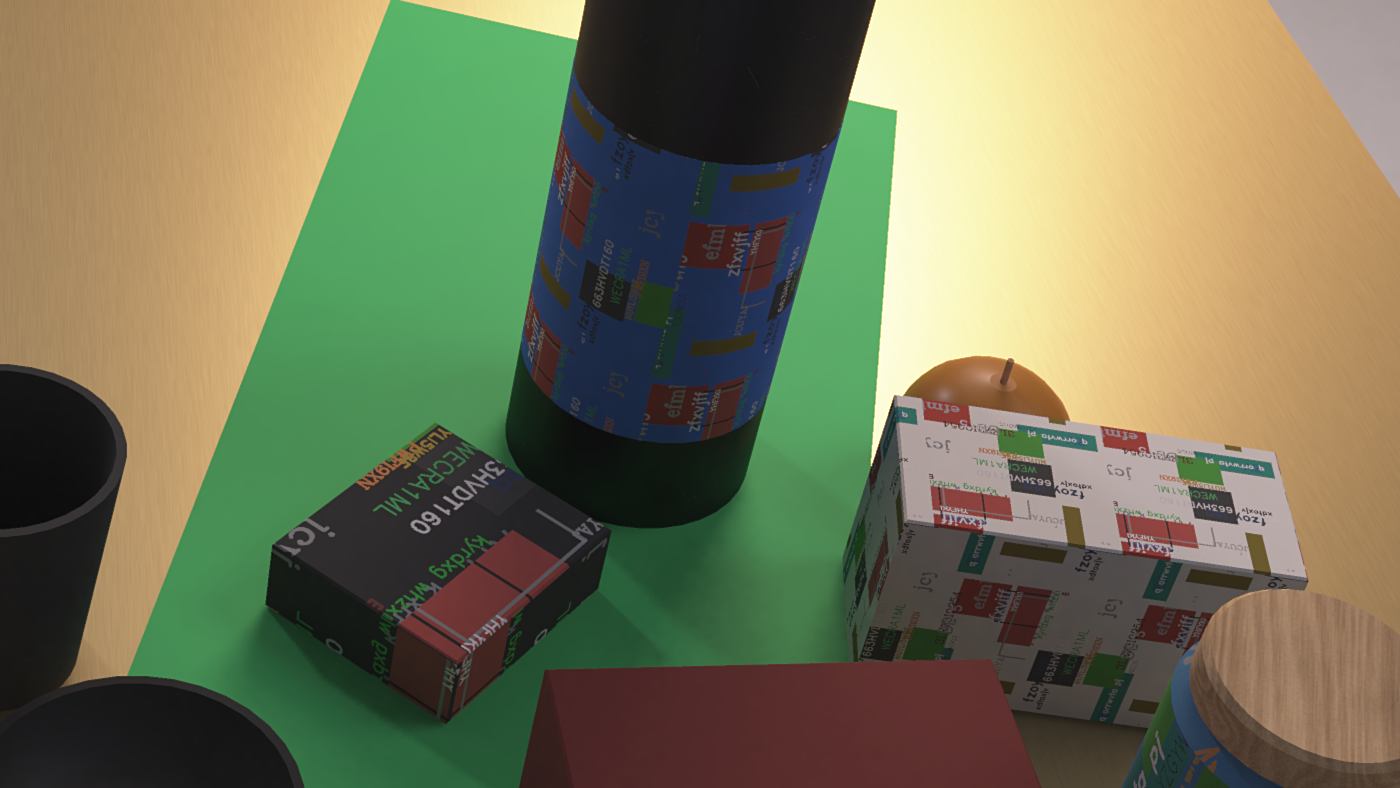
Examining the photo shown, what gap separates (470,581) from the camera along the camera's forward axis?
0.791 m

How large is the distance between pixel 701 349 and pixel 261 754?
0.635 ft

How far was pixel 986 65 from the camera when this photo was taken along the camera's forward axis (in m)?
1.146

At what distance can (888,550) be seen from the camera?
79.7cm

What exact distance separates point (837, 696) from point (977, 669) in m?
0.047

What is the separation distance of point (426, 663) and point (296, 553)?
5.5 cm

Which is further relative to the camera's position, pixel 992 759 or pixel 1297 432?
pixel 1297 432

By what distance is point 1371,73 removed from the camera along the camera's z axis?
8.665 ft

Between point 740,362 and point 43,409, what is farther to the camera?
point 740,362

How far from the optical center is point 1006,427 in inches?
32.42

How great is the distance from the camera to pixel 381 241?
96.1 cm

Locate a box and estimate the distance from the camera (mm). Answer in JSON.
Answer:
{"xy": [1057, 552], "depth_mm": 787}

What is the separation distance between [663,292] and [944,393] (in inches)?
4.75

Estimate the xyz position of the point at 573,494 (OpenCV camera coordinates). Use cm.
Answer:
(-4.3, 3.4, 86.2)

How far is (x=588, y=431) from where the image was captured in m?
0.844

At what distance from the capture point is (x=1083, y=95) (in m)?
1.142

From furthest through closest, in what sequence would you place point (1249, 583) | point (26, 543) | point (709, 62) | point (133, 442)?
point (133, 442) → point (1249, 583) → point (709, 62) → point (26, 543)

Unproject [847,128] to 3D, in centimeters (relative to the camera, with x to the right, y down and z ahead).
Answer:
(6.4, -11.4, 108.3)
